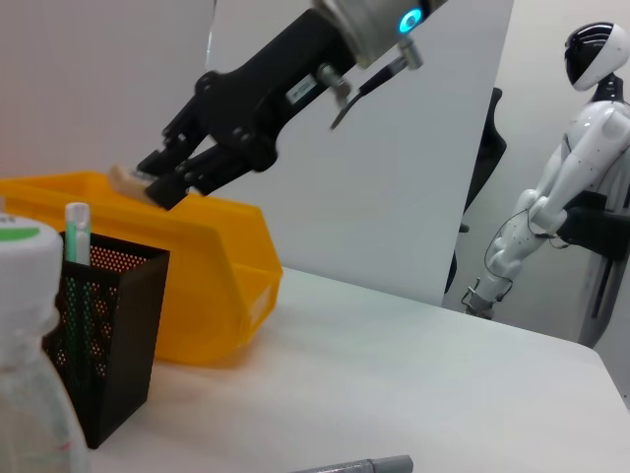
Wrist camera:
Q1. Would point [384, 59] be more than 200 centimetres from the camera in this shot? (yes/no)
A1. no

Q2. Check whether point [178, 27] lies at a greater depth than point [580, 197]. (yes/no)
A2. no

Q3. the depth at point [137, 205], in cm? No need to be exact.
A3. 59 centimetres

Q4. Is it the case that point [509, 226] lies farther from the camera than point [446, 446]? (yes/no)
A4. yes

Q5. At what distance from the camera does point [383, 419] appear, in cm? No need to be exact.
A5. 46 centimetres

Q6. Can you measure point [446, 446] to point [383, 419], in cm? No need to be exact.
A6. 5 centimetres

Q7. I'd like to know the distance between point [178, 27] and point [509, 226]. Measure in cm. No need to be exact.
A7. 138 centimetres

